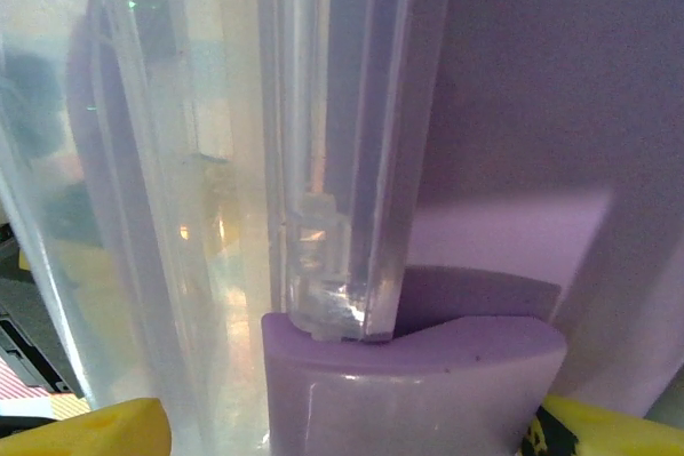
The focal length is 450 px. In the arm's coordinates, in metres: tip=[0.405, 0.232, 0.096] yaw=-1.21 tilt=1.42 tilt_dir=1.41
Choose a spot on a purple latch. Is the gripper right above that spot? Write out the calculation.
Purple latch: pixel (411, 408)
Where the gripper would land: (672, 394)
Gap right in the image ≈ 0.023 m (as if seen from straight overhead; perspective puts the point's pixel left of the landing spot)
Gap up in the image ≈ 0.008 m (as if seen from straight overhead; perspective puts the point's pixel below the landing spot)
Image right, in the arm's axes = (cos(yaw), sin(yaw)) = (cos(-1.21), sin(-1.21)) = (0.353, -0.936)
Image up, in the arm's axes = (-sin(yaw), cos(yaw)) = (0.936, 0.353)
Move = gap right × image right + gap up × image up = 0.023 × (0.353, -0.936) + 0.008 × (0.936, 0.353) = (0.016, -0.019) m
Goal = tip + move = (0.405, 0.232) + (0.016, -0.019) = (0.421, 0.213) m
Distance to move = √(0.016² + (-0.019)²) = 0.025 m
Lined up (within 0.02 m)? 0.025 ≥ 0.02, so no
